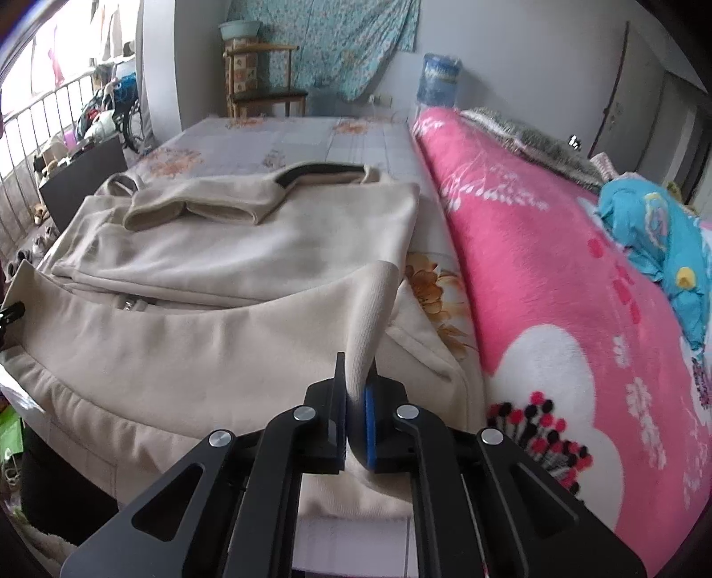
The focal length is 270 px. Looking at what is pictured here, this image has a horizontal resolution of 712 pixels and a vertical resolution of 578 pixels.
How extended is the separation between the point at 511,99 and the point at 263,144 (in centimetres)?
200.2

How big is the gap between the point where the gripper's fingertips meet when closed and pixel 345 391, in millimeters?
30

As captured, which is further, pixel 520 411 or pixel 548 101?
pixel 548 101

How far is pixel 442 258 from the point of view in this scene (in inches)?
9.83

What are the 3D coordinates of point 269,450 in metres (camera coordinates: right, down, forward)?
(-0.023, 0.043, 0.064)

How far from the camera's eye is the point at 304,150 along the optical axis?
42.9 centimetres

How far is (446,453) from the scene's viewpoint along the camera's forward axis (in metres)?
0.062

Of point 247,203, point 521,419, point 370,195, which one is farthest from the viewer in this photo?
point 370,195

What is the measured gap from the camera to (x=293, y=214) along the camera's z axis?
0.260m

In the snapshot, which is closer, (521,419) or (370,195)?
(521,419)

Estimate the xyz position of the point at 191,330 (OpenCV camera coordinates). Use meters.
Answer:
(-0.119, 0.027, 0.176)

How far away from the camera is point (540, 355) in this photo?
0.171 metres

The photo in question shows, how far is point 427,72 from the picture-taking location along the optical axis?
127.2 cm

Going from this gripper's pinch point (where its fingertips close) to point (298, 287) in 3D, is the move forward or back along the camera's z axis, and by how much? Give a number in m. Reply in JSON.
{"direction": "forward", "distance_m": 0.065}

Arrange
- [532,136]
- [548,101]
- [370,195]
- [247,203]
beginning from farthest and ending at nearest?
[548,101] → [532,136] → [370,195] → [247,203]

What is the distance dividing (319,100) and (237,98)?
746mm

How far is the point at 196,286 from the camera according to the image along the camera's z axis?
0.191 m

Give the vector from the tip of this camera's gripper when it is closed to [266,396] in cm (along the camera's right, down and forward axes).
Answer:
(-5.4, 2.6, 2.5)

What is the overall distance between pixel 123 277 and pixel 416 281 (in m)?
0.269

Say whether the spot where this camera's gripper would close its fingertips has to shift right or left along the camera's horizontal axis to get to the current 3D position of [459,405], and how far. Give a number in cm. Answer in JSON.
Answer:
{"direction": "right", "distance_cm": 6.0}

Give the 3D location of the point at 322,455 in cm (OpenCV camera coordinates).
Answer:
(-0.9, 4.6, 6.8)

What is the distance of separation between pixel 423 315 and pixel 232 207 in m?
0.210

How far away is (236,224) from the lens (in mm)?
249

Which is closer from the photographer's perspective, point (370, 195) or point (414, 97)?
point (370, 195)

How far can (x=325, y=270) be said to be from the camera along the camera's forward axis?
0.208 metres

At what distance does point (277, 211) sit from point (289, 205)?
0.59 inches

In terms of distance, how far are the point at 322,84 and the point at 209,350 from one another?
2.009 m
